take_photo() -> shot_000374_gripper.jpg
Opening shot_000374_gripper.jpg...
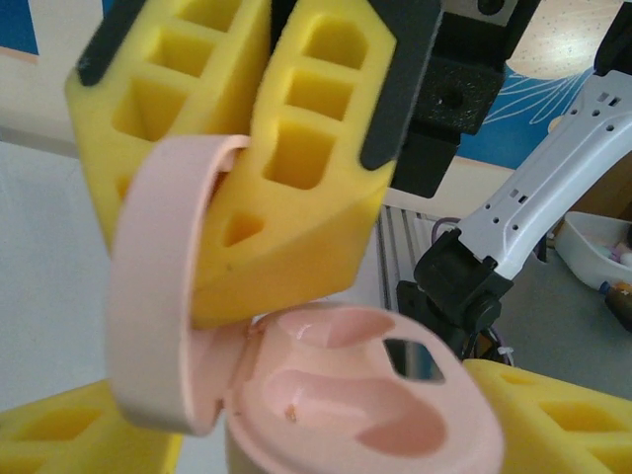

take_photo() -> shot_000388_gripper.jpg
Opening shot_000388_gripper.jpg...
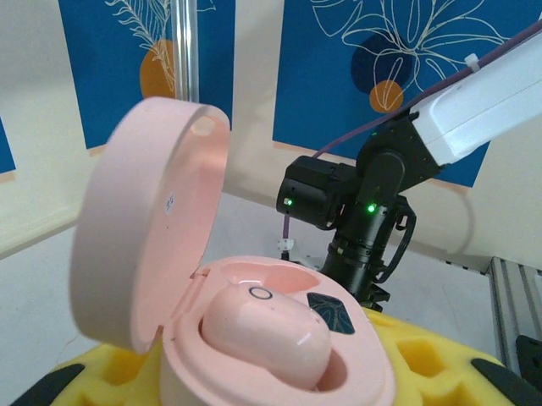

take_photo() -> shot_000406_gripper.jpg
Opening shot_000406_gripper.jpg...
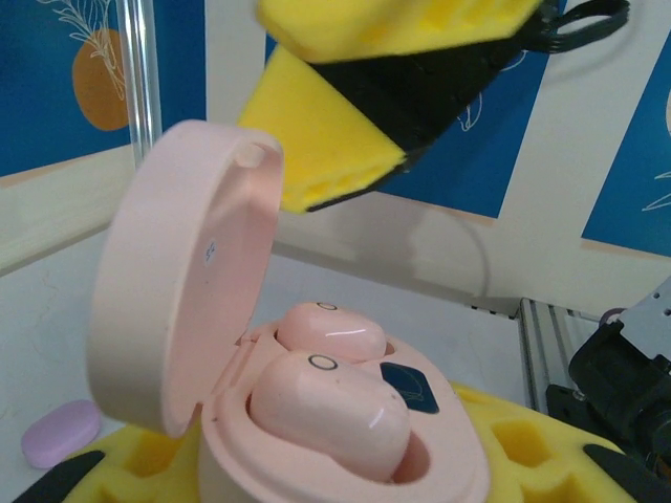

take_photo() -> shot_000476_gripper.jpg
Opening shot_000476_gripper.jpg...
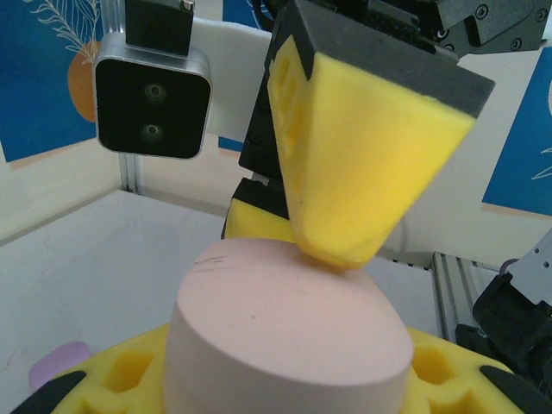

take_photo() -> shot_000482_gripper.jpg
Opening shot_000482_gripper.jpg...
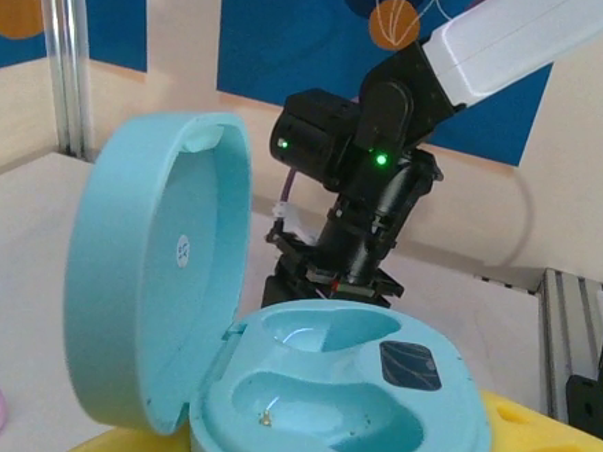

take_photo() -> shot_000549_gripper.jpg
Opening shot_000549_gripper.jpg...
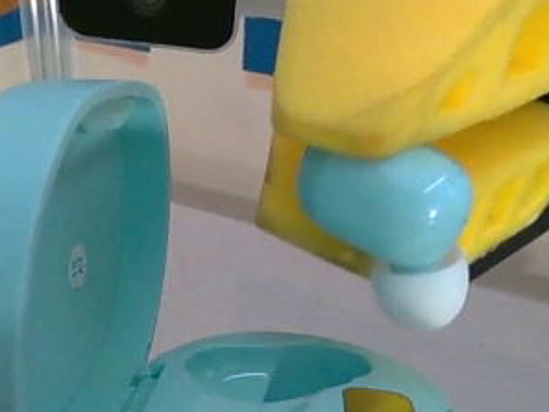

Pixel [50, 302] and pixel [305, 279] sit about 57.0cm from each other.
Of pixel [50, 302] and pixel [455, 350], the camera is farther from pixel [455, 350].
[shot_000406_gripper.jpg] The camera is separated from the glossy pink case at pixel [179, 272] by 4.9cm.
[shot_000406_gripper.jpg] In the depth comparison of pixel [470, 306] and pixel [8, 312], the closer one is pixel [8, 312].
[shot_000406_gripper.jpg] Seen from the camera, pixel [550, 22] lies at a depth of 11.3cm.
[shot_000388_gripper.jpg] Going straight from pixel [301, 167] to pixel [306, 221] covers 6.1cm.
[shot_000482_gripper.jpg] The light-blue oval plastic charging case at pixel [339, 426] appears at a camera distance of 7.3cm.
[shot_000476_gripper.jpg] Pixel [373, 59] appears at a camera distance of 7.1cm.
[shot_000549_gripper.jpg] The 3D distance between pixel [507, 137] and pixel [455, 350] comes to 47.3cm.
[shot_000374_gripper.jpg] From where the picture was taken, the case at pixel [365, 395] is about 5.8cm away.
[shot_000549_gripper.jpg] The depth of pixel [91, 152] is 7.6cm.
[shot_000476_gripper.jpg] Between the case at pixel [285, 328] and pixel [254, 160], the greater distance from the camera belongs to pixel [254, 160].
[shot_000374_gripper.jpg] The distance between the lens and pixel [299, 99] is 6.8cm.
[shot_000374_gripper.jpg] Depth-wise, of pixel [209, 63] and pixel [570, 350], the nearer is pixel [209, 63].
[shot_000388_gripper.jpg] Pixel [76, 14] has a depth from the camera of 55.0cm.
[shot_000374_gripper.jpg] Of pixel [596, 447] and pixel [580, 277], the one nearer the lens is pixel [596, 447].
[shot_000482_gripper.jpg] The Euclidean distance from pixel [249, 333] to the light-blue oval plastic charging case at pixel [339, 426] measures 2.3cm.
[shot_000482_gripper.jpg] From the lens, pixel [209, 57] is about 74.6cm away.
